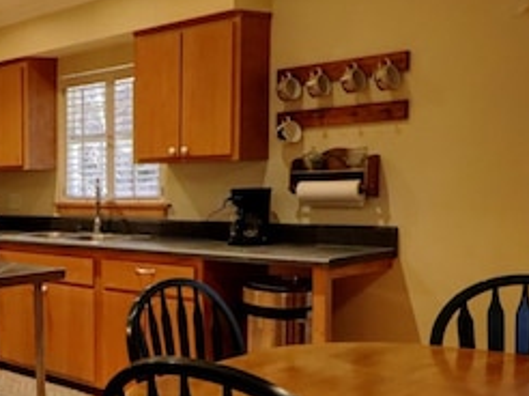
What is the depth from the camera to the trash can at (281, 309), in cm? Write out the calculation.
Opposite edges: (272, 276), (272, 347)
Real span across the view ≈ 31.0 cm
Apparent span = 347 - 276 = 71 px
Focal length ≈ 790 px
Depth = focal length × real span / apparent span = 790 × 31.0 / 71 = 344.9 cm
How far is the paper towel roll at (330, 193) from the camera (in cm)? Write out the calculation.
Opposite edges: (294, 194), (364, 195)
Real span across the view ≈ 32.4 cm
Apparent span = √((364 - 294)² + (195 - 194)²) = 70 px
Depth = focal length × real span / apparent span = 790 × 32.4 / 70 = 365.7 cm
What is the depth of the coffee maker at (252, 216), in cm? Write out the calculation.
Opposite edges: (249, 187), (249, 245)
Real span across the view ≈ 29.5 cm
Apparent span = 245 - 187 = 58 px
Depth = focal length × real span / apparent span = 790 × 29.5 / 58 = 401.8 cm
